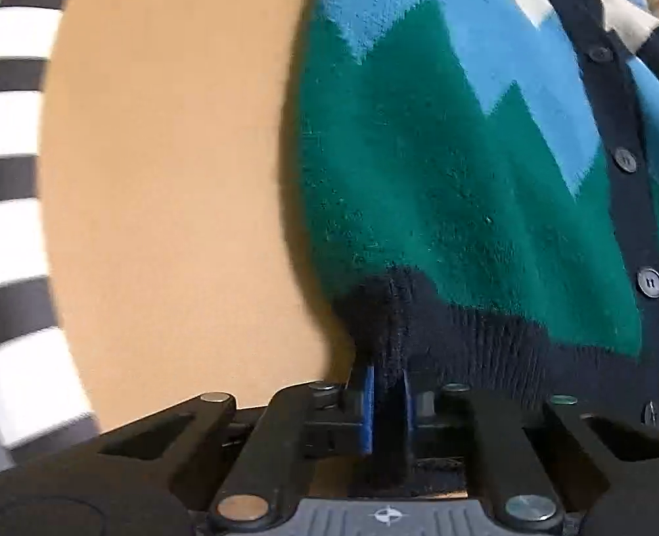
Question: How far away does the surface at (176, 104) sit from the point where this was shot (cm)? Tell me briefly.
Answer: Maybe 17.6 centimetres.

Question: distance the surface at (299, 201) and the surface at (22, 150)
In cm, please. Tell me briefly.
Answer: Close to 10.5 centimetres.

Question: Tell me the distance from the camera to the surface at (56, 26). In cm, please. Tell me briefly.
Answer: Approximately 15.6 centimetres.

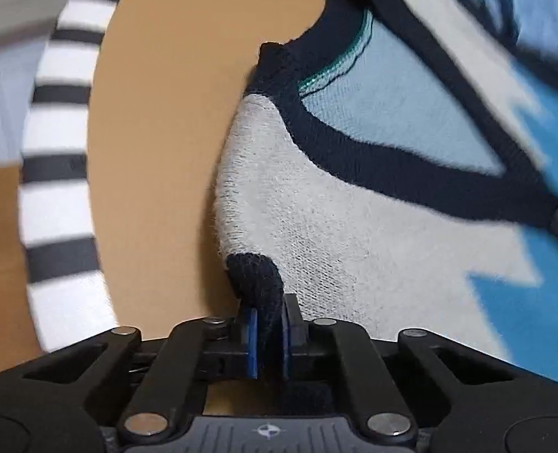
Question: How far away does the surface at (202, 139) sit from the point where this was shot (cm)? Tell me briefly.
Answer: Maybe 21.4 centimetres.

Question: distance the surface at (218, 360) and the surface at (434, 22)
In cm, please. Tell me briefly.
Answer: Close to 38.0 centimetres.

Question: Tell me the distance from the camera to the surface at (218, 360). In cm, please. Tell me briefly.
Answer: Approximately 10.2 centimetres.

